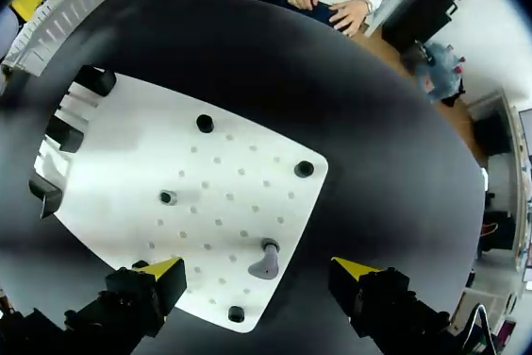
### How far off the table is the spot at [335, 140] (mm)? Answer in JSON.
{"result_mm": 0}

